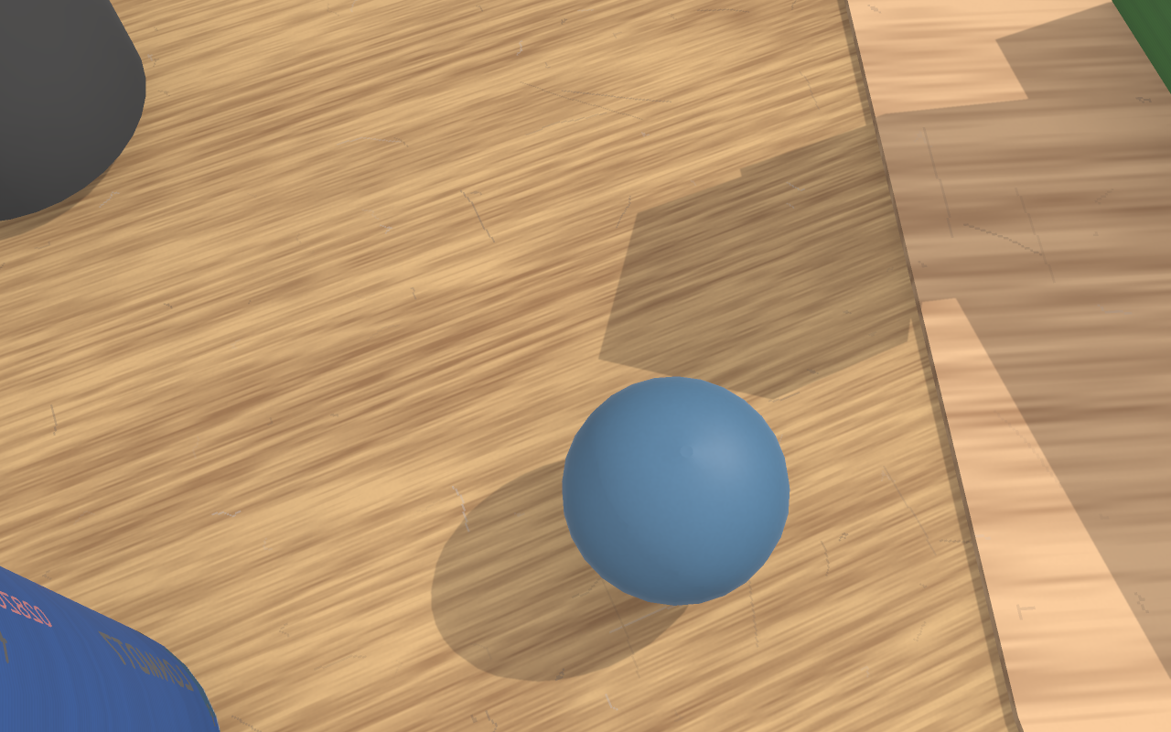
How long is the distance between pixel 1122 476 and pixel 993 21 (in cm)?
12.4

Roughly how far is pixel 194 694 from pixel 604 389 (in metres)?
0.101

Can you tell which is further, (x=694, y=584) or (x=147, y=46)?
(x=147, y=46)

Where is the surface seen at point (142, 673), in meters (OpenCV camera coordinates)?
(-0.071, 0.049, 0.165)

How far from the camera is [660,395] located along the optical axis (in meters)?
0.186

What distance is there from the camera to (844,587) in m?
0.211

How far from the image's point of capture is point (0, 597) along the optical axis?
0.129 meters

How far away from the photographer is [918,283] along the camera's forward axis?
23.8 cm

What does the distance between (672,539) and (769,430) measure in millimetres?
30

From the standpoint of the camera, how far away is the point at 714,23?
0.271m

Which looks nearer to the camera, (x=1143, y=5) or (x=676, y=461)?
(x=676, y=461)

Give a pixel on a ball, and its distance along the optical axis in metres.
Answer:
[675,490], 0.175 metres

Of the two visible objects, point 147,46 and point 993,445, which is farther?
point 147,46

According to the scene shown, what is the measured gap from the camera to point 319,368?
0.229 m

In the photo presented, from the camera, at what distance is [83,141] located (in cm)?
23.2

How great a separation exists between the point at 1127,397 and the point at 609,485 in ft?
0.409

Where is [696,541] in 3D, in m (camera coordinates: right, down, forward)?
(0.019, 0.030, 0.176)

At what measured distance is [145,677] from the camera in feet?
0.545
